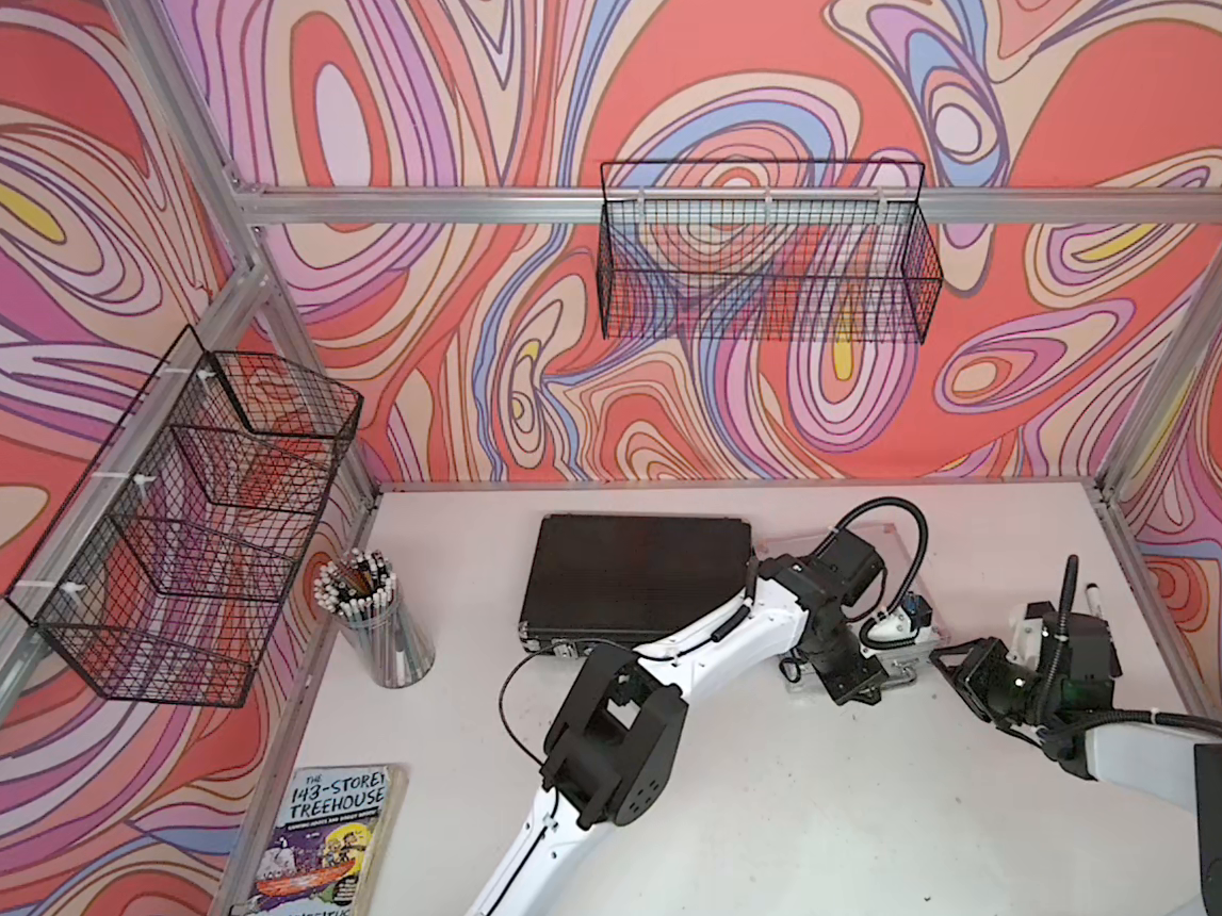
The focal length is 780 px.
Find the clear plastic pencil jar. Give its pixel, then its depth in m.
(357, 584), 0.911 m
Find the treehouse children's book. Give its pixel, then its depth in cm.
(329, 850), 83.9 cm
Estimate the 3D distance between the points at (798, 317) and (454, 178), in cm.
45.7
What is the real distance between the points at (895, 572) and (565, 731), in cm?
41.2
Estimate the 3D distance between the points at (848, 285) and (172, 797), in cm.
98.6
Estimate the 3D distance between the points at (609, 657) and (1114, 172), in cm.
81.6
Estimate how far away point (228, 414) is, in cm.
88.3
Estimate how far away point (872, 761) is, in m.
0.93
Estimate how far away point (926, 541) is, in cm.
85.1
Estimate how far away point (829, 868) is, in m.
0.86
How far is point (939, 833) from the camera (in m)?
0.89
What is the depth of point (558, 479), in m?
1.25
